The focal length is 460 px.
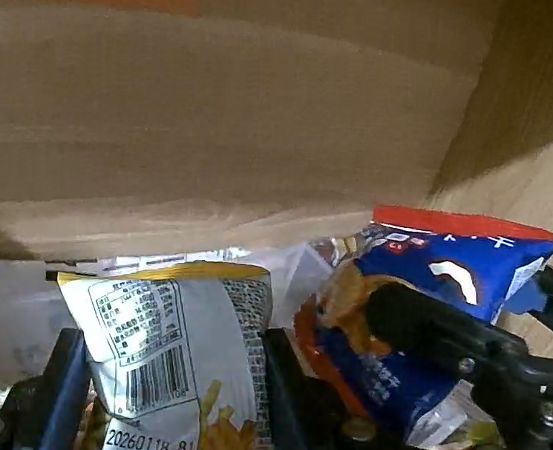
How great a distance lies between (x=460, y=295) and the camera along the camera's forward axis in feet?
0.459

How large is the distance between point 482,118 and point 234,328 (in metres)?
0.414

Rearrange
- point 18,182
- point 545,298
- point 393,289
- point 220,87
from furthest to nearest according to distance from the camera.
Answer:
point 220,87, point 18,182, point 545,298, point 393,289

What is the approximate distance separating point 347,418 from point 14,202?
258 millimetres

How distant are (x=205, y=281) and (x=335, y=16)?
253 millimetres

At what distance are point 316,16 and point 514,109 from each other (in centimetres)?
23.4

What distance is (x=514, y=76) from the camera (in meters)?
0.392

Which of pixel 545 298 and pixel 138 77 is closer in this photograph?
pixel 545 298

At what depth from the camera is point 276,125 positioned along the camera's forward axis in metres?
0.334

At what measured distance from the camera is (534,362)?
4.37 inches

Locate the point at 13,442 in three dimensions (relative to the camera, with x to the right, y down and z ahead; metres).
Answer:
(-0.045, 0.040, 0.066)

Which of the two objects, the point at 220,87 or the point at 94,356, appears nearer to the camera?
the point at 94,356

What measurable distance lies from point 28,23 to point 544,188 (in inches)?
16.94

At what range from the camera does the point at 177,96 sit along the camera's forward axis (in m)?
0.278

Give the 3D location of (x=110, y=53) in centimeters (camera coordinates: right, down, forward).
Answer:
(-9.1, -10.0, 23.8)

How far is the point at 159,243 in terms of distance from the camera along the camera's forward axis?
34.7cm

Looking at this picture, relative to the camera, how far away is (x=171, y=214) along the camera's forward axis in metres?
0.336

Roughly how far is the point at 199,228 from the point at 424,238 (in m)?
0.232

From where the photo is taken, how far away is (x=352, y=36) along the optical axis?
0.318m

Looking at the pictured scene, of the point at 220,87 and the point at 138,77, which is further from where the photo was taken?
the point at 220,87

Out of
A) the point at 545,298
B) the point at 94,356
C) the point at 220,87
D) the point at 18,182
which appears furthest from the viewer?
the point at 220,87

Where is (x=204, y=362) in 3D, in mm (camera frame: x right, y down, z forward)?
(-16, 32, 104)

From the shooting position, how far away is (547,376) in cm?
10.8
